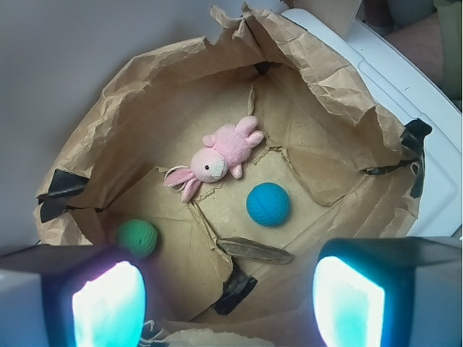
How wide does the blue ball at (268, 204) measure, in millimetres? 39 millimetres
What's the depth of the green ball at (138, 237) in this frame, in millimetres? 233 millimetres
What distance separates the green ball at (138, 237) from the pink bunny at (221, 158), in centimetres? 11.2 centimetres
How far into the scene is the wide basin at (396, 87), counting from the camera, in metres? 0.235 metres
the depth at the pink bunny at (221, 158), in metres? 0.225 metres
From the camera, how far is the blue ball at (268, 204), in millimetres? 208 millimetres
